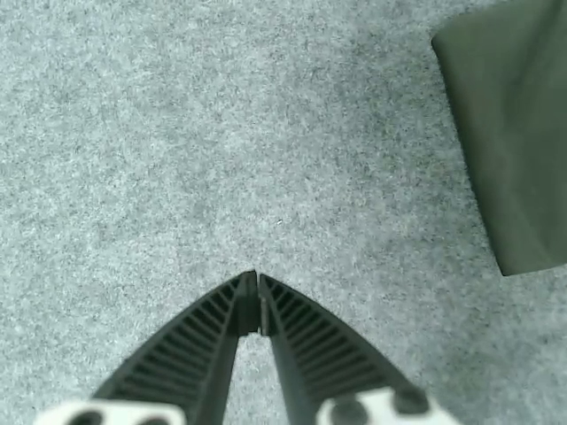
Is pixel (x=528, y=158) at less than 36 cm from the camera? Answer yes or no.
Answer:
yes
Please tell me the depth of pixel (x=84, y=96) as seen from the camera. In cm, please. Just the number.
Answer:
28.0
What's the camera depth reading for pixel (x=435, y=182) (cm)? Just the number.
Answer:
25.7
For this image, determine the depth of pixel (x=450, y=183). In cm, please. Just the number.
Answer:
25.6
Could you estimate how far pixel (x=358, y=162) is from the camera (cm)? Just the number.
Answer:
26.1
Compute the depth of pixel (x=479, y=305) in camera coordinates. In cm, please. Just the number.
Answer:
25.7
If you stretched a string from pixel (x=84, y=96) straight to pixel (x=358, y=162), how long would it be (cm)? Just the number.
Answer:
19.4
